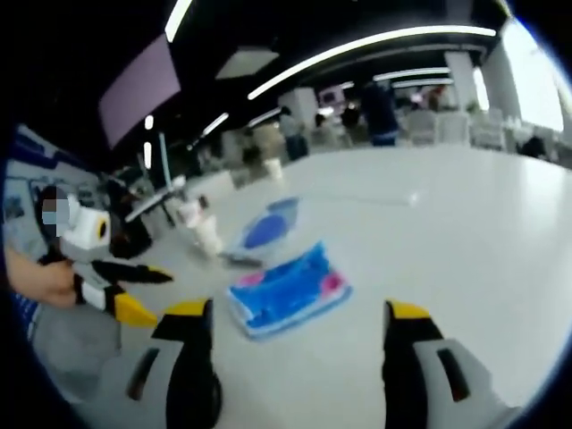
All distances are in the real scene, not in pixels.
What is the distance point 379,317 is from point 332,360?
0.065m

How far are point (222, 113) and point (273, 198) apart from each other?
4.800 meters

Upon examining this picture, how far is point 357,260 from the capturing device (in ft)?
0.819

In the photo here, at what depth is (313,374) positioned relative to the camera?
129 mm

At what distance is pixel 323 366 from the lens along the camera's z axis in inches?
5.22

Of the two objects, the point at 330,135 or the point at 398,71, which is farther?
the point at 398,71

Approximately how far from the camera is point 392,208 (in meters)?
0.335

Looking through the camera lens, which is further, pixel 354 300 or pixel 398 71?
pixel 398 71

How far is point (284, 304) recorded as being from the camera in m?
0.210

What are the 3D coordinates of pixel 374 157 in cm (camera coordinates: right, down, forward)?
(32.7, -24.8, 70.4)

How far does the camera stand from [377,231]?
0.290m

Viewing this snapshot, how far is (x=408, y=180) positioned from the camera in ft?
1.386

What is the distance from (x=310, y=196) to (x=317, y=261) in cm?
31.3

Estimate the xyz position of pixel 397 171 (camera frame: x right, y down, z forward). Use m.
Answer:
(0.311, -0.143, 0.507)

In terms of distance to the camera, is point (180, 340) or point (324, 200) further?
point (324, 200)

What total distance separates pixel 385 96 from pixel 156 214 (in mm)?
2565

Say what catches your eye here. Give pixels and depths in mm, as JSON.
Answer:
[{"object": "blue-and-pink pack", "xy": [288, 288], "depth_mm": 216}, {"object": "flat pack", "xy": [266, 228], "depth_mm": 394}, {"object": "cup", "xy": [207, 234], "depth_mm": 345}]

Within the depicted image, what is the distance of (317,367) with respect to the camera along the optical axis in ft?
0.438
